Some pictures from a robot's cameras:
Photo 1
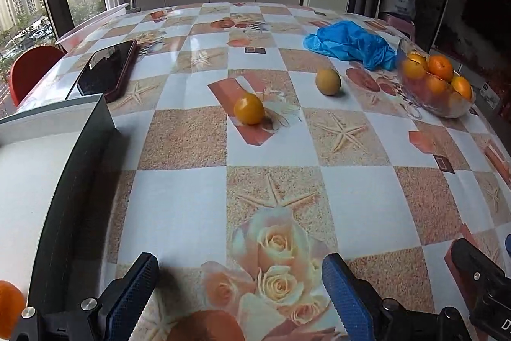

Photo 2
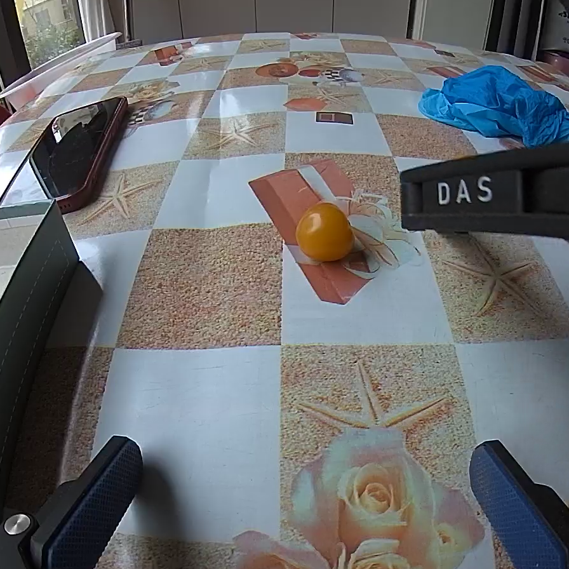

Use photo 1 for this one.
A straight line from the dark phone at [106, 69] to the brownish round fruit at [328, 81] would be two hundred fifty-three millimetres long.
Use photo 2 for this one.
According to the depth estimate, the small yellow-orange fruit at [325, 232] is one hundred forty-seven millimetres from the camera.
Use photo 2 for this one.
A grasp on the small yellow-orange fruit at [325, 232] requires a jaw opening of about twenty-two millimetres.
